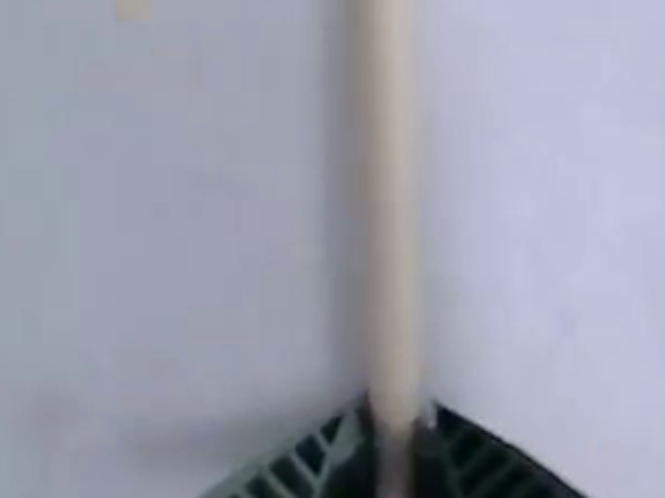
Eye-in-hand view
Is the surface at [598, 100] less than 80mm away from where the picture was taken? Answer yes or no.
No
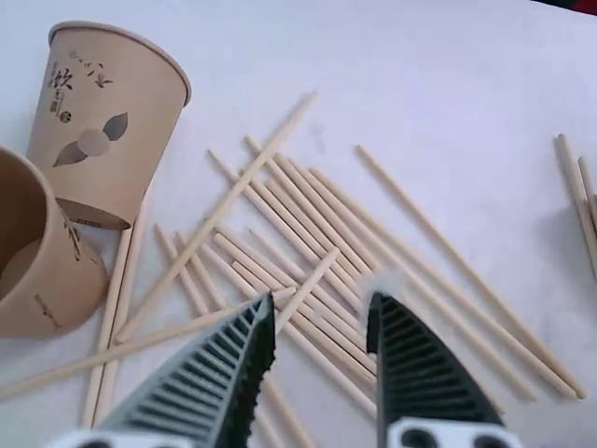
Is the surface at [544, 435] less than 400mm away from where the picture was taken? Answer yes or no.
Yes
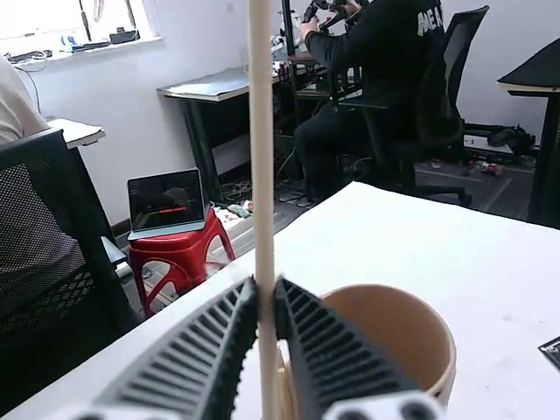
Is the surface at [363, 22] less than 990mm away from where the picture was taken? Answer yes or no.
No
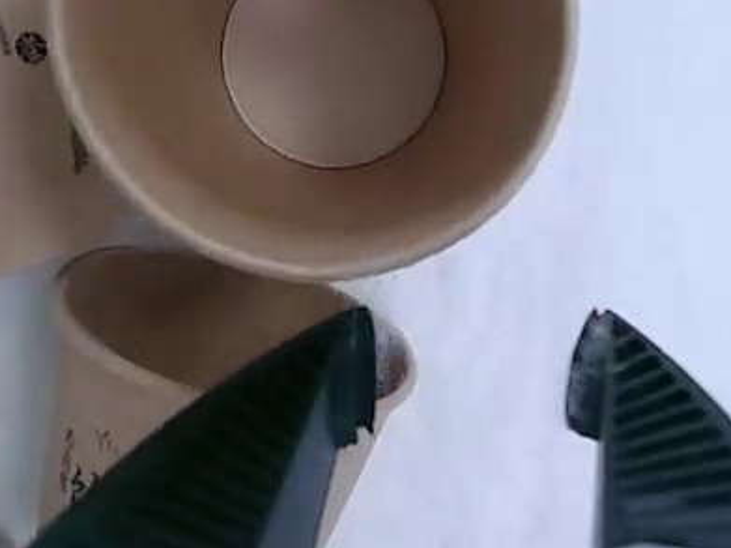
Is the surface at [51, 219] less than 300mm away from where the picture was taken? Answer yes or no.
Yes
